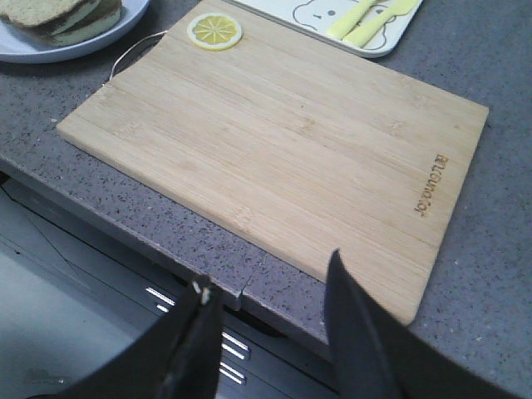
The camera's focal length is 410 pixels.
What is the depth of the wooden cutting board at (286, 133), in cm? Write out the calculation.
True span: about 32.2 cm
Endpoints: (142, 59), (449, 217)
Span in pixels = sqrt((449 - 142)^2 + (217 - 59)^2) = 345 px
Distance from the camera = focal length * true span / span in pixels = 410 * 32.2 / 345 = 38.3 cm
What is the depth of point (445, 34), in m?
0.487
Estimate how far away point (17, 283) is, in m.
1.049
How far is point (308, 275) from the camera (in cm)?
31.7
